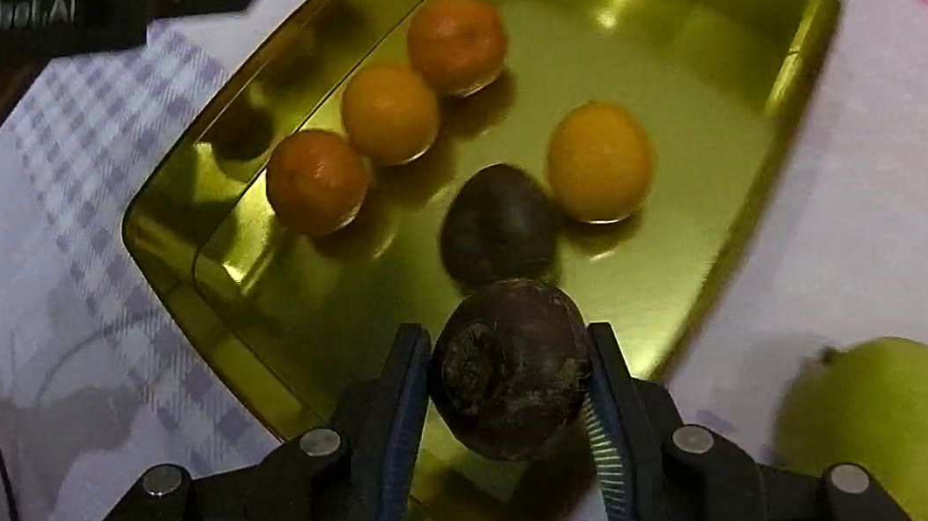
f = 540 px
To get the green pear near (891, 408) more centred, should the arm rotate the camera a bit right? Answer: yes
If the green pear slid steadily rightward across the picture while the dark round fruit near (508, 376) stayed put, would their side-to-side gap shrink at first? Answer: no
